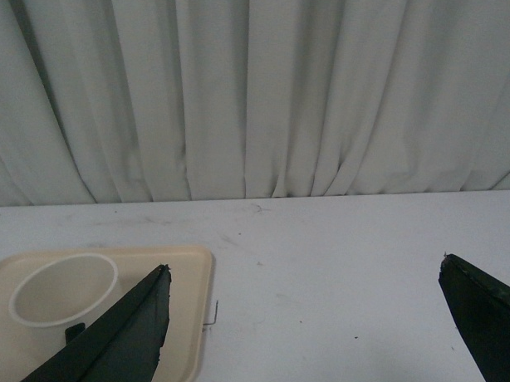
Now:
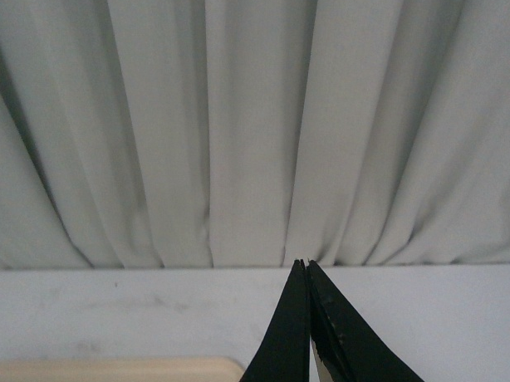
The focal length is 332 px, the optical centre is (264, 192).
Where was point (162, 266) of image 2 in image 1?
[151, 200]
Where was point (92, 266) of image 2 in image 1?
[96, 202]
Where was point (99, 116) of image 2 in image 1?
[103, 72]
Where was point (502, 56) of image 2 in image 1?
[375, 24]
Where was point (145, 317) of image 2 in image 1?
[139, 229]
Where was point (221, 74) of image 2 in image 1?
[188, 39]
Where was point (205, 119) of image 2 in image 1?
[179, 74]
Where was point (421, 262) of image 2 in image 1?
[354, 192]
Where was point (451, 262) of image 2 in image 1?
[378, 193]
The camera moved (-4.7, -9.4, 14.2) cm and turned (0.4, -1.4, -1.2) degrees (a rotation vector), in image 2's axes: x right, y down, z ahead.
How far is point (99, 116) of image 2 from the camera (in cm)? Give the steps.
In image 1: (103, 72)
Lens distortion: small
With the camera's turn undone = (103, 72) rotated by (-0.4, 1.4, 1.2) degrees = (116, 73)
Disparity in y = 73 − 116 = -43 px
Pixels from centre = 73 − 192 = -119 px
Depth = (focal length × move down − pixels from centre × move ahead) ÷ disparity = (332 × (-9.4) − (-119) × 14.2) ÷ (-43) = (-3120.8 − (-1689.8)) ÷ (-43) = -1431 ÷ (-43) = 33.3 cm
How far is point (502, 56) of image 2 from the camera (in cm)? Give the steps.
In image 1: (375, 24)
Lens distortion: small
With the camera's turn undone = (375, 24) rotated by (-0.4, 1.4, 1.2) degrees = (387, 28)
Disparity in x = 387 − 502 = -115 px
Pixels from centre = 387 − 264 = 123 px
Depth = (focal length × move right − pixels from centre × move ahead) ÷ disparity = (332 × (-4.7) − 123 × 14.2) ÷ (-115) = (-1560.4 − 1746.6) ÷ (-115) = -3307 ÷ (-115) = 28.8 cm
